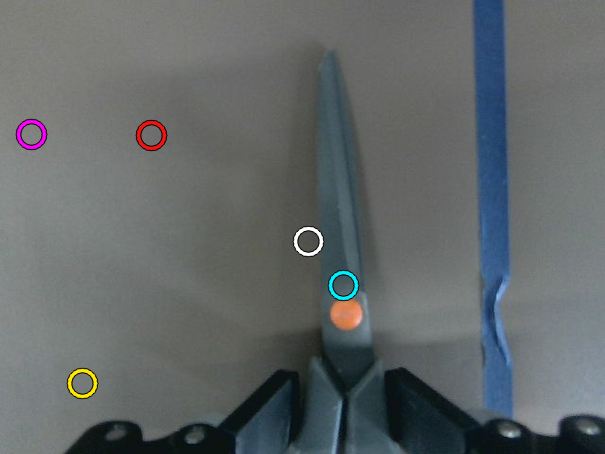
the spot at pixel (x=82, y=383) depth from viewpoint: 5.8 inches
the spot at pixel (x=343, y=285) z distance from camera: 5.5 inches
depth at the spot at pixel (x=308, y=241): 5.7 inches
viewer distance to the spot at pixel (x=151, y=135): 5.5 inches
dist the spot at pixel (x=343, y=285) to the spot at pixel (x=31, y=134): 4.3 inches
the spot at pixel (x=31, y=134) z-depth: 5.5 inches
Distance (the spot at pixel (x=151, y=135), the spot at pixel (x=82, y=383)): 3.4 inches
